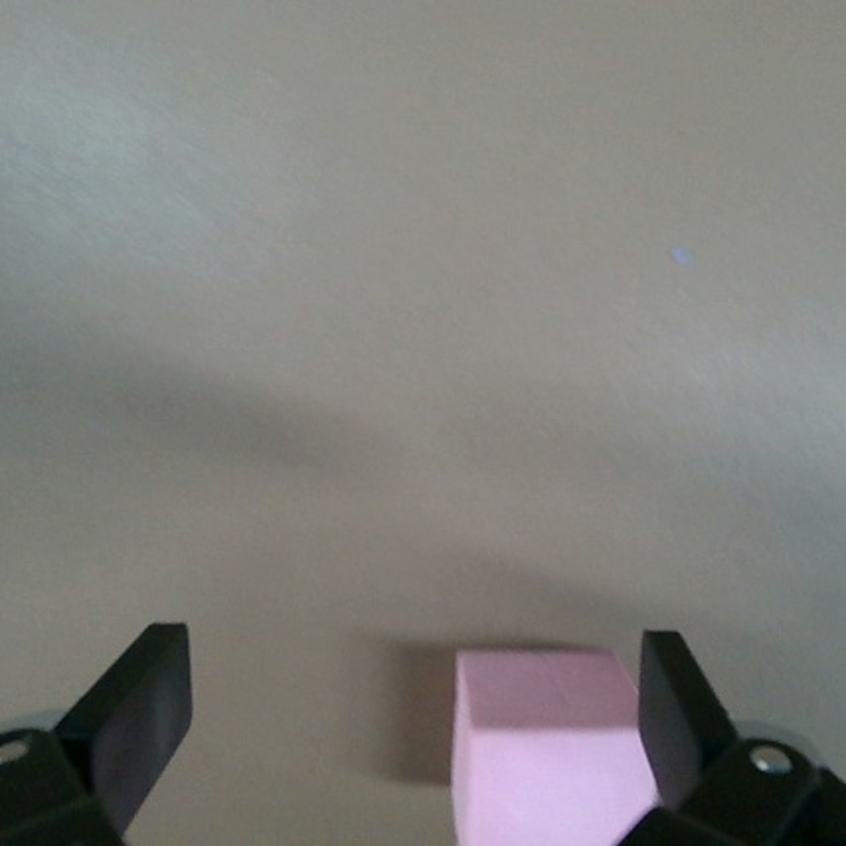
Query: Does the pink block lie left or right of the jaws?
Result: Right
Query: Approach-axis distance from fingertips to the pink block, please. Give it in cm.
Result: ~8.1 cm
